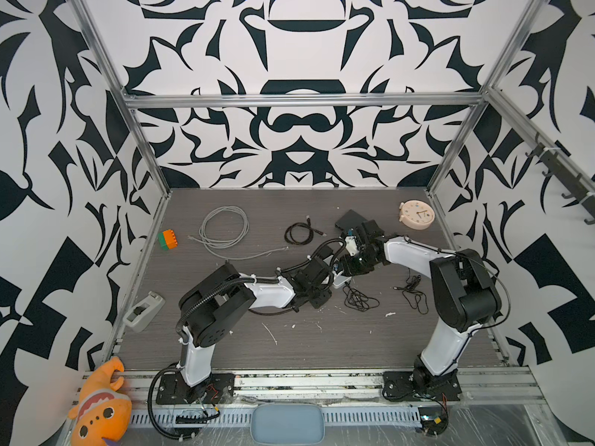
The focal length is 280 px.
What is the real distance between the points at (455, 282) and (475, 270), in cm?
4.8
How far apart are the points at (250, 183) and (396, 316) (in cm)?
79.3
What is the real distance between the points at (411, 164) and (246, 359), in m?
0.979
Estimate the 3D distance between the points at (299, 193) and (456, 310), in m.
0.852
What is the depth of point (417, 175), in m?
1.244
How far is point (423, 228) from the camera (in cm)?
110.6
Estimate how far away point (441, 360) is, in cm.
60.5
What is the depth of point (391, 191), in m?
1.267
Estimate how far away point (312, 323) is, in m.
0.871
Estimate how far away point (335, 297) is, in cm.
92.7
